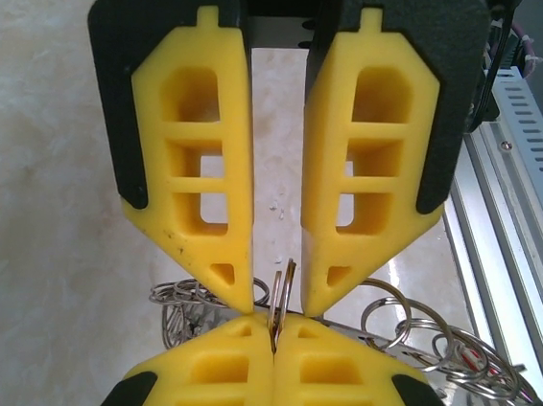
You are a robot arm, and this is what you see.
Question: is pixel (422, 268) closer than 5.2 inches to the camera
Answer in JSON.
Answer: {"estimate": false}

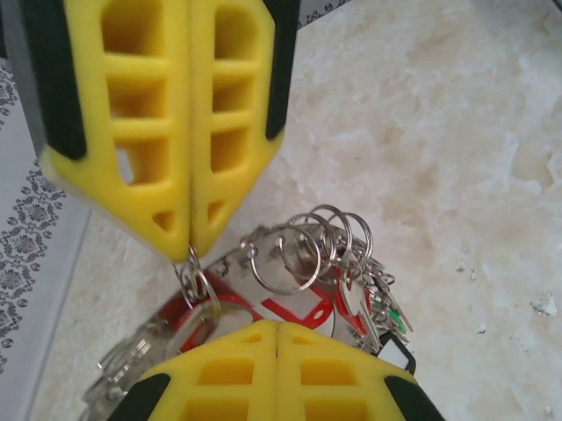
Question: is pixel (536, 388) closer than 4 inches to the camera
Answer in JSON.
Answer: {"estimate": false}

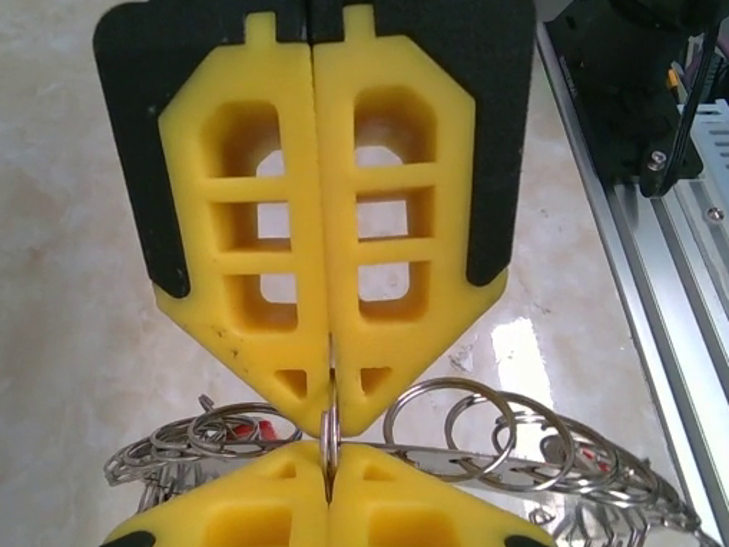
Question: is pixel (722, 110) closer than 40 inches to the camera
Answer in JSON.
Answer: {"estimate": true}

